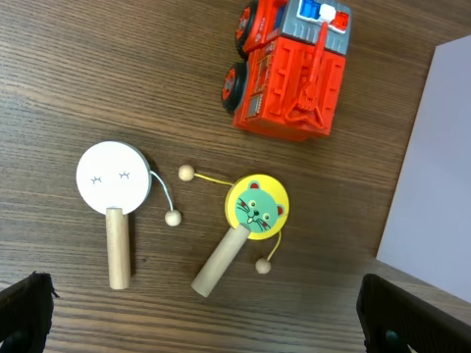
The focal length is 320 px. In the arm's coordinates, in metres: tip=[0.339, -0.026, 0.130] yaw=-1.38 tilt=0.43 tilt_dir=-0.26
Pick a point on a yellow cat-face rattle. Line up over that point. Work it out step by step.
Yellow cat-face rattle: pixel (256, 204)
Going straight down, the gripper lands at: (168, 210)
Offset right in the picture ≈ 0.065 m
Offset up in the picture ≈ 0.003 m
Picture right, in the arm's axes = (cos(yaw), sin(yaw)) = (cos(-1.38), sin(-1.38)) = (0.190, -0.982)
Picture up, in the arm's axes = (-sin(yaw), cos(yaw)) = (0.982, 0.190)
Move = offset right * picture right + offset up * picture up = 0.065 * (0.190, -0.982) + 0.003 * (0.982, 0.190) = (0.015, -0.063) m
New position = tip + move = (0.339, -0.026) + (0.015, -0.063) = (0.354, -0.089) m
Distance to move = sqrt(0.015^2 + (-0.063)^2) = 0.065 m
Lined up before the move (within 0.02 m)? 0.065 >= 0.02, so no
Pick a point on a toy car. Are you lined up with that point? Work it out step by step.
Toy car: pixel (282, 86)
Going straight down, the gripper lands at: (168, 210)
Offset right in the picture ≈ 0.057 m
Offset up in the picture ≈ 0.078 m
Picture right, in the arm's axes = (cos(yaw), sin(yaw)) = (cos(-1.38), sin(-1.38)) = (0.190, -0.982)
Picture up, in the arm's axes = (-sin(yaw), cos(yaw)) = (0.982, 0.190)
Move = offset right * picture right + offset up * picture up = 0.057 * (0.190, -0.982) + 0.078 * (0.982, 0.190) = (0.087, -0.041) m
New position = tip + move = (0.339, -0.026) + (0.087, -0.041) = (0.426, -0.067) m
Distance to move = sqrt(0.087^2 + (-0.041)^2) = 0.096 m
Lined up (within 0.02 m)? 0.096 >= 0.02, so no
